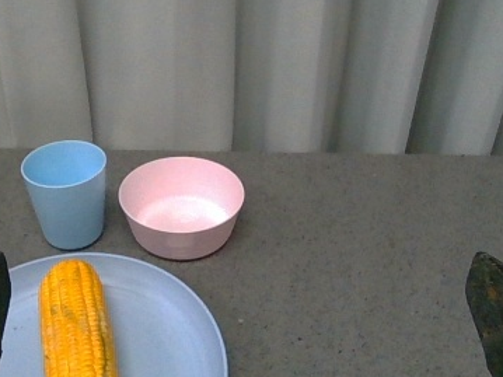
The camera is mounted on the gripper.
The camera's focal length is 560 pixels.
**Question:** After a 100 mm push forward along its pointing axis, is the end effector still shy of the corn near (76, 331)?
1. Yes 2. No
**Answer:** 1

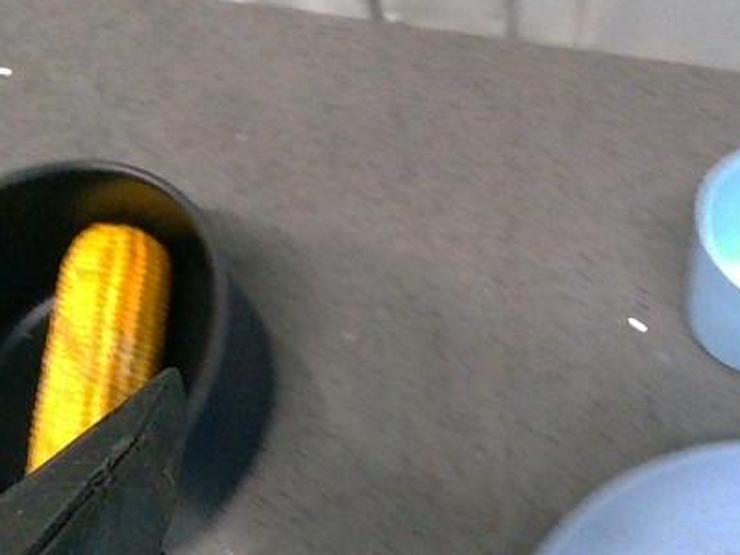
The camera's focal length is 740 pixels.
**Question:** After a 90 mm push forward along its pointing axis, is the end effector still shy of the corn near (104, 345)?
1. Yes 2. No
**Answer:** 1

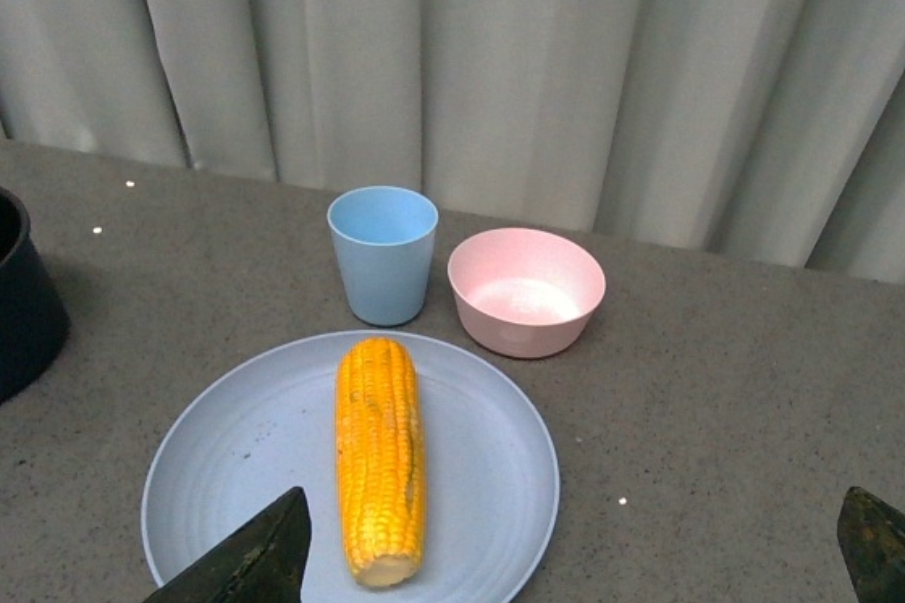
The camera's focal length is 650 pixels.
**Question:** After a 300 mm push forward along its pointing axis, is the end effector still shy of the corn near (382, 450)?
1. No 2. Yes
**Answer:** 1

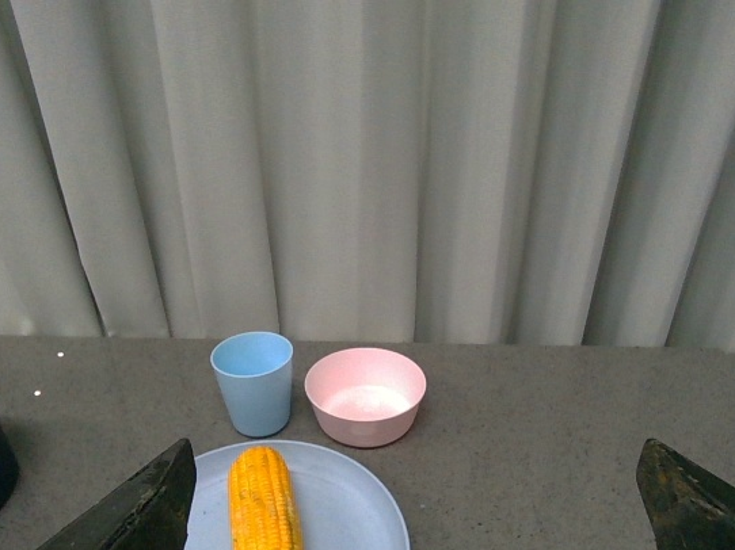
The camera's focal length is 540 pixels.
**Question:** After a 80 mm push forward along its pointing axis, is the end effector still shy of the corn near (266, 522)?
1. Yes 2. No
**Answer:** 1

